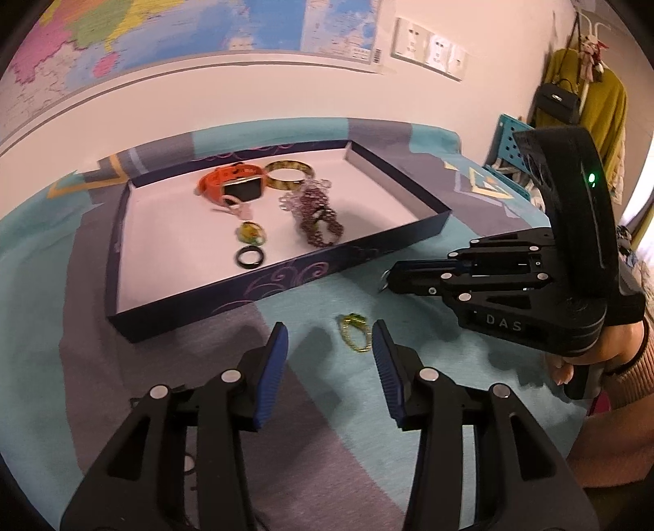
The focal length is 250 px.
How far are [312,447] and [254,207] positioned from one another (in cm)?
20.7

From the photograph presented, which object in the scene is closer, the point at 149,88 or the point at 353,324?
the point at 353,324

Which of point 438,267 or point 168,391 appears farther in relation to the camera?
point 438,267

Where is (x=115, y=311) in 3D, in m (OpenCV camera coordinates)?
(-0.131, 0.029, 0.111)

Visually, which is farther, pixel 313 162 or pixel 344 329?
pixel 313 162

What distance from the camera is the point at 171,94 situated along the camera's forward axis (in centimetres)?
22.3

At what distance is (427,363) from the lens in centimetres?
14.7

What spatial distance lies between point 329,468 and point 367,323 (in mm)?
97

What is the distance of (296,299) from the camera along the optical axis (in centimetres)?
17.0

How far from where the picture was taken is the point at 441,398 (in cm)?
6.2

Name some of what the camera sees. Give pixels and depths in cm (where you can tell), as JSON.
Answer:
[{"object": "blue crate", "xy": [507, 139], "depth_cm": 64.5}, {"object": "black ring", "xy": [249, 258]}, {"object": "dark blue tray", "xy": [286, 282], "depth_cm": 16.6}, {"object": "purple beaded bracelet", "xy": [314, 219]}, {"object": "black bag", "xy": [556, 98]}, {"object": "orange watch", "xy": [232, 185], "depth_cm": 21.6}]

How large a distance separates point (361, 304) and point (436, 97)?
0.547m

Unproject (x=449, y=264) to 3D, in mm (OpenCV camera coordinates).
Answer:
(82, 1, 158)

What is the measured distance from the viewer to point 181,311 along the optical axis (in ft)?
0.428

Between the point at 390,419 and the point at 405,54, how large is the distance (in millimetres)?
546

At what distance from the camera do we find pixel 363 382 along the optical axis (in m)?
0.135

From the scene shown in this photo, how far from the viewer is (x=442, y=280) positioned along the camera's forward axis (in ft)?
0.469

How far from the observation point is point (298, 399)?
0.405ft
